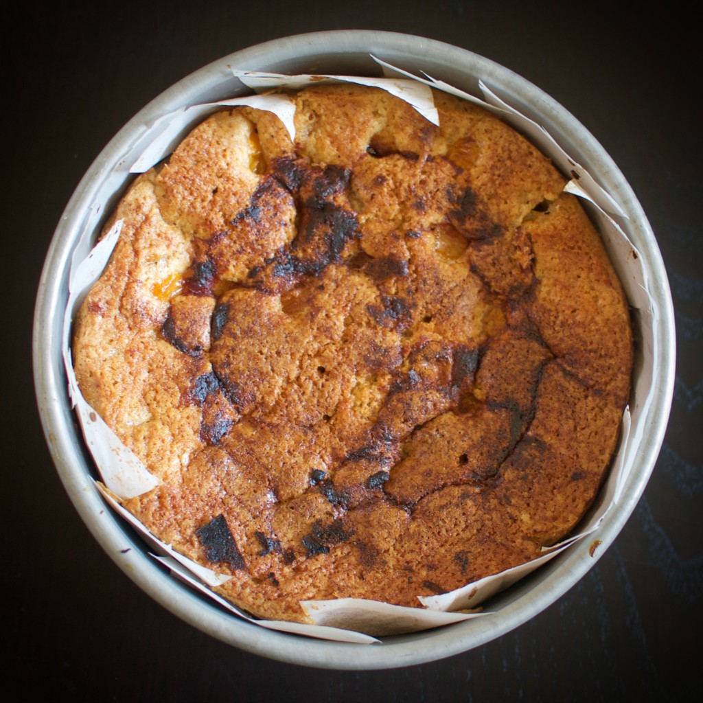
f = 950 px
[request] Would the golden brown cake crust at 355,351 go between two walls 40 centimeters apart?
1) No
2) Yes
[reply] 2) Yes
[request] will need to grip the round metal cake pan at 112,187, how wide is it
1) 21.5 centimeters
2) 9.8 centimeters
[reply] 1) 21.5 centimeters
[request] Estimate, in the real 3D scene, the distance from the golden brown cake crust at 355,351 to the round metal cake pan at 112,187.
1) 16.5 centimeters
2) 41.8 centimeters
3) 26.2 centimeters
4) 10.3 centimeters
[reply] 4) 10.3 centimeters
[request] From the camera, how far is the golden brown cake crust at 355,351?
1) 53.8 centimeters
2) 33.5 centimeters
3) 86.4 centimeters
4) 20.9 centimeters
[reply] 2) 33.5 centimeters
